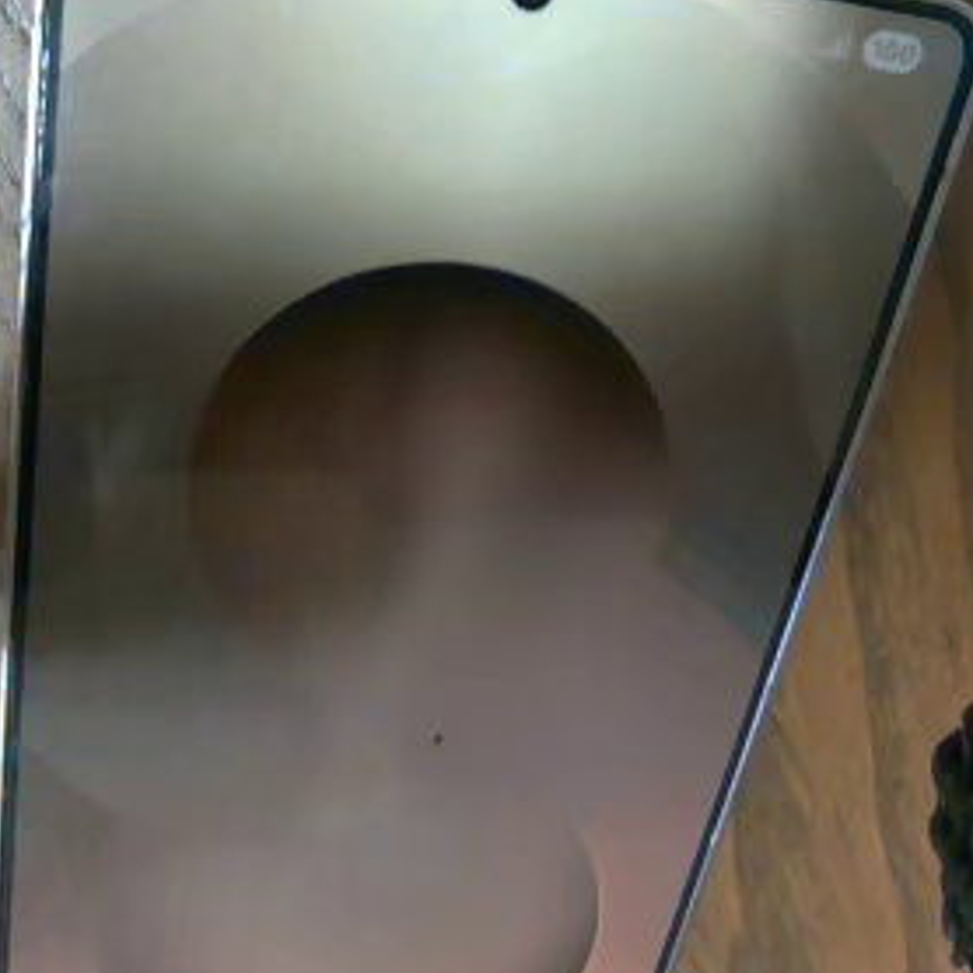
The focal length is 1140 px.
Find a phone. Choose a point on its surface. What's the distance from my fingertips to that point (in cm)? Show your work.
Where the fingertips would meet: at (386, 770), depth ~ 9.5 cm
Phone: at (495, 169), depth ~ 10.5 cm
Ahead = object depth - fingertip depth = 10.5 - 9.5 = 1.0 cm
Right of the fingertips ~ 1.0 cm
Down from the fingertips ~ -5.2 cm
Straight-line distance = sqrt(ahead**2 + right**2 + down**2) = sqrt(1.0**2 + 1.0**2 + (-5.2)**2) = 5.4 cm
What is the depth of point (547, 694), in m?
0.128
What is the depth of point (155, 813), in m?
0.131
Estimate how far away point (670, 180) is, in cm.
10.7
